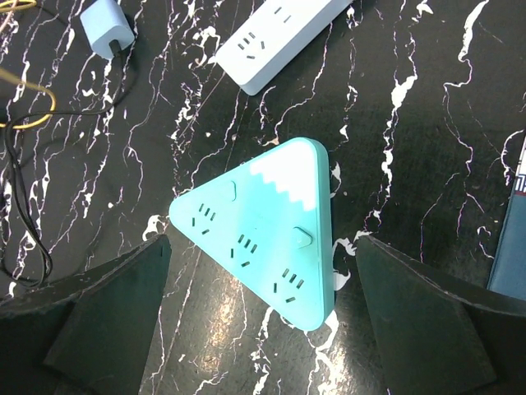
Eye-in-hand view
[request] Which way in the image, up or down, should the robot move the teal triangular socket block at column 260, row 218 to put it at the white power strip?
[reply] Up.
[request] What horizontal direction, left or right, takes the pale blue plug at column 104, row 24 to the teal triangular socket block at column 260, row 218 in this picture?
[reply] Right.
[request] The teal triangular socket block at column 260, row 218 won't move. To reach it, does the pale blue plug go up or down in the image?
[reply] Down.
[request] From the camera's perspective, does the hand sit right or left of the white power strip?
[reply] Left.
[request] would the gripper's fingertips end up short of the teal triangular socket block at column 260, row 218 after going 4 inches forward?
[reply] No.
